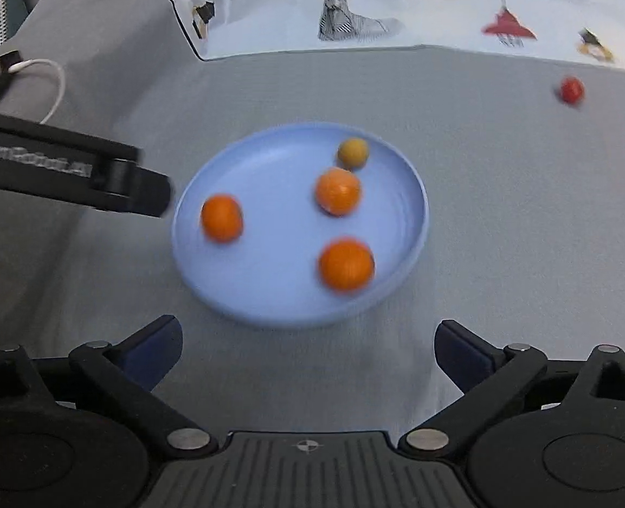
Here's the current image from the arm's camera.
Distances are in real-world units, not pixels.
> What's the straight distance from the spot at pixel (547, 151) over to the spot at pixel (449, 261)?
6.6 inches.
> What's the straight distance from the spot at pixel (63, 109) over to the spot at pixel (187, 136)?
5.7 inches.
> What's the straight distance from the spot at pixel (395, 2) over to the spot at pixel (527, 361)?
22.3 inches.
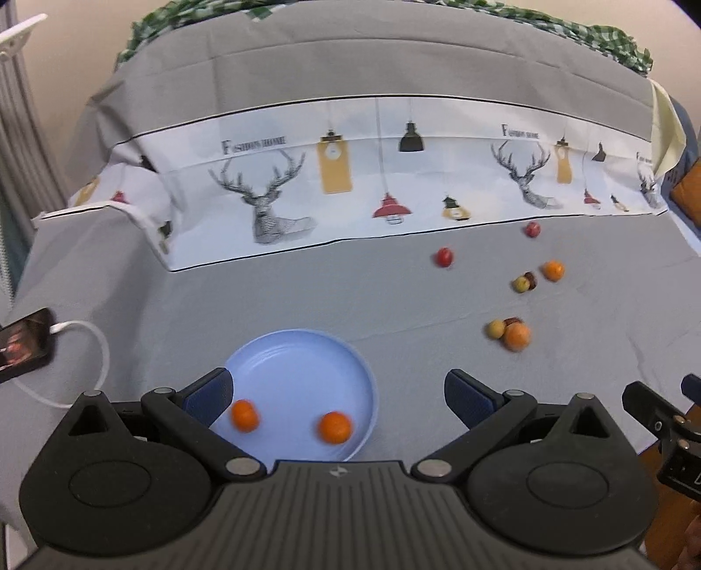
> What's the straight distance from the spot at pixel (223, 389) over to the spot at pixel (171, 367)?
13.7 inches.
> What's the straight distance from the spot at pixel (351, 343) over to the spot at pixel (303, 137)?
16.1 inches.
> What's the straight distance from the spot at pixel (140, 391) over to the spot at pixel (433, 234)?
21.9 inches.
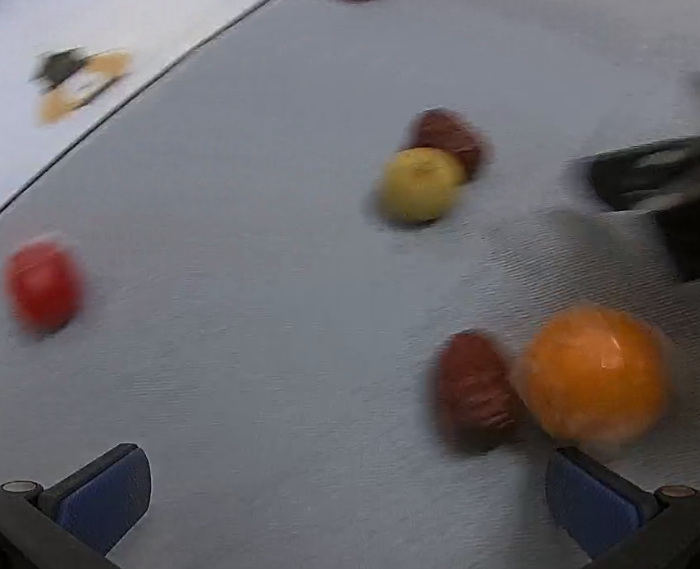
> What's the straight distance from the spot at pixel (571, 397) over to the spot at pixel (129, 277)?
6.1 inches.
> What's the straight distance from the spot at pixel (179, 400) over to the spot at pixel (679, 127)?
7.9 inches.
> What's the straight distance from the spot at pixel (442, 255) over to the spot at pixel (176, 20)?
9.3 inches.
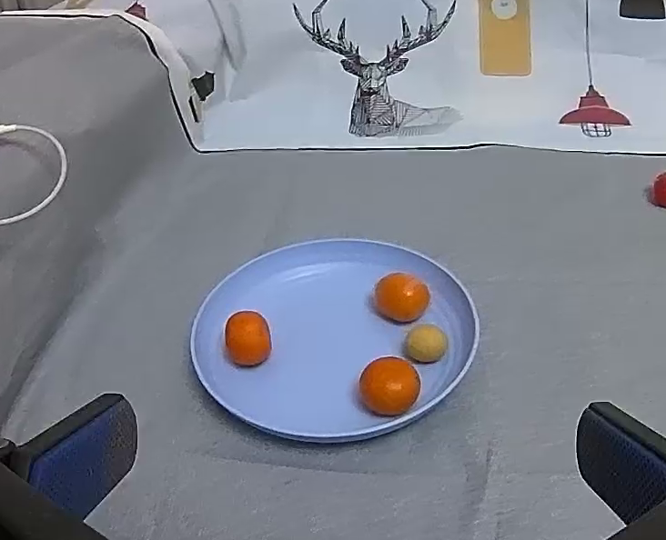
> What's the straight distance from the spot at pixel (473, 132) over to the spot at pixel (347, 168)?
5.7 inches.
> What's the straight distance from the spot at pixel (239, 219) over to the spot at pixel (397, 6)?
13.0 inches.
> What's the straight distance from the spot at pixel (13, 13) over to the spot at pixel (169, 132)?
9.2 inches.
